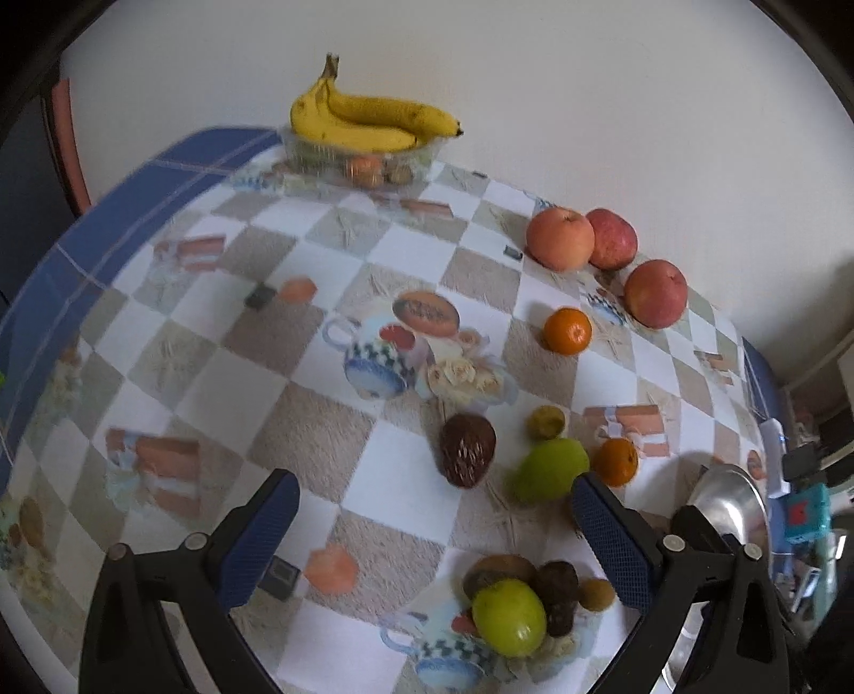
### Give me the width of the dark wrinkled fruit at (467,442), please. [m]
0.032 m

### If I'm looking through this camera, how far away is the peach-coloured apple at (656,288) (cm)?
28.0 cm

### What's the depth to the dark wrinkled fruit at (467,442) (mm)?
184 mm

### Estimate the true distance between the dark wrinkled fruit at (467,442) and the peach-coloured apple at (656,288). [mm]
272 mm

